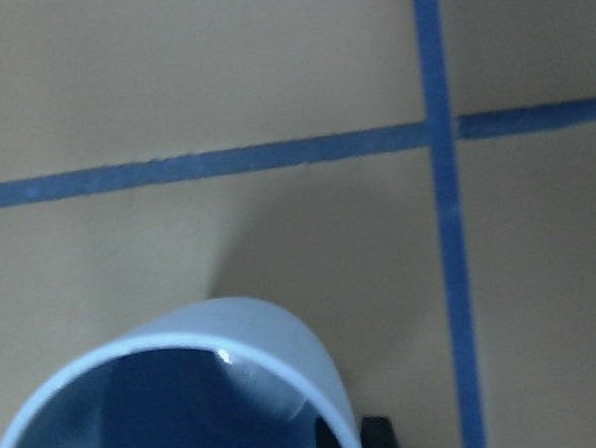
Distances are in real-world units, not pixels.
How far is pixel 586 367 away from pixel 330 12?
174 millimetres

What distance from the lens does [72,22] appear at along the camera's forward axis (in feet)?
0.805

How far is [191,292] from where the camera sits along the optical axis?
25.1cm

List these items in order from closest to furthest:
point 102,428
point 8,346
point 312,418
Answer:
1. point 102,428
2. point 312,418
3. point 8,346

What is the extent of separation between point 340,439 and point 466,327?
12.8cm

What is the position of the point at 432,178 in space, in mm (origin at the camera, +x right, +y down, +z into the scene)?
(53, -18, 242)

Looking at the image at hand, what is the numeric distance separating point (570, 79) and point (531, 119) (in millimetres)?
21

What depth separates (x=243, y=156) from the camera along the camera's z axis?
0.245 m

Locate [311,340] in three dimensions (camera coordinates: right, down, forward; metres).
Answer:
(0.005, 0.043, 0.227)

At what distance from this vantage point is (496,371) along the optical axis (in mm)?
246

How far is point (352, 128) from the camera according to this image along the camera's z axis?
0.242 metres

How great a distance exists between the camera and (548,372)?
245 mm

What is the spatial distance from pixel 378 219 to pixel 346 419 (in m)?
0.115

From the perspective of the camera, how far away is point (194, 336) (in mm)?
149

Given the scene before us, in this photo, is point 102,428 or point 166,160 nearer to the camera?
point 102,428

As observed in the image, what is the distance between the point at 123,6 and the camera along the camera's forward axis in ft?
0.801

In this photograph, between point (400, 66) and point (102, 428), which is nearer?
point (102, 428)

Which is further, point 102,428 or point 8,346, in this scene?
point 8,346

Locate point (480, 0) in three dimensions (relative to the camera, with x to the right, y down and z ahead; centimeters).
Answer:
(7.1, -8.6, 23.6)

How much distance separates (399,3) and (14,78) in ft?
0.508

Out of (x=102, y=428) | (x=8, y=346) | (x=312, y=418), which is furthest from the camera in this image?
(x=8, y=346)

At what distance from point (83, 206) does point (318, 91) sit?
10.5 cm

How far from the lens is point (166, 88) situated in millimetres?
245
